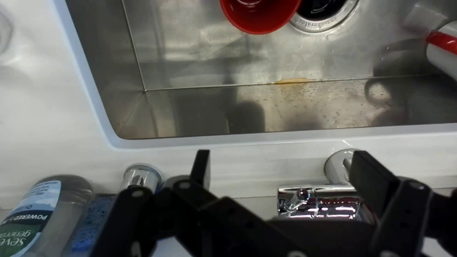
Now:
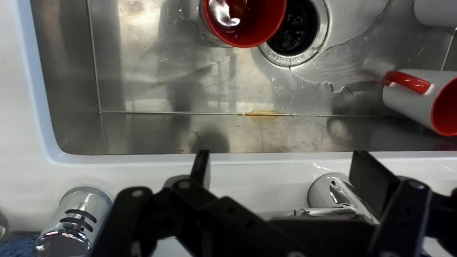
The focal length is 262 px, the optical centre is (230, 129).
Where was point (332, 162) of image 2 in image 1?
[348, 139]
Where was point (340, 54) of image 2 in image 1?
[376, 13]
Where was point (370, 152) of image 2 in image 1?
[391, 126]
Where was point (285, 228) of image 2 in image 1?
on the gripper
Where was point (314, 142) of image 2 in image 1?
[336, 116]
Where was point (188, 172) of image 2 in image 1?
[217, 152]
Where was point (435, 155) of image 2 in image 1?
out of view
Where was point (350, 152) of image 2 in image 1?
[369, 128]
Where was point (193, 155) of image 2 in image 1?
[221, 136]
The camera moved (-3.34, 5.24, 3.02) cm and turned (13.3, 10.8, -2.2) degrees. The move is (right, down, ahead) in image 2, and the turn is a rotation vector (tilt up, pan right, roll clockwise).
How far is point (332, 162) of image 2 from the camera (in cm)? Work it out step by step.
In image 1: (348, 139)
Lens distortion: small
With the camera's turn undone = (348, 139) rotated by (-13.3, -10.8, 2.2) degrees = (294, 203)
Disparity in y = 203 - 162 = 41 px
Pixels from centre = 203 - 129 = 74 px
Depth = (focal length * move down - pixels from centre * move ahead) / disparity = (262 * 5.24 - 74 * 3.02) / 41 = (1372.88 - 223.48) / 41 = 1149.4 / 41 = 28.0 cm
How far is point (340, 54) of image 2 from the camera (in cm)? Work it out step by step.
In image 1: (376, 13)
Lens distortion: small
With the camera's turn undone = (376, 13) rotated by (-13.3, -10.8, 2.2) degrees = (312, 90)
Disparity in y = 90 - 54 = 36 px
Pixels from centre = 90 - 129 = -39 px
Depth = (focal length * move down - pixels from centre * move ahead) / disparity = (262 * 5.24 - (-39) * 3.02) / 36 = (1372.88 - (-117.78)) / 36 = 1490.66 / 36 = 41.4 cm
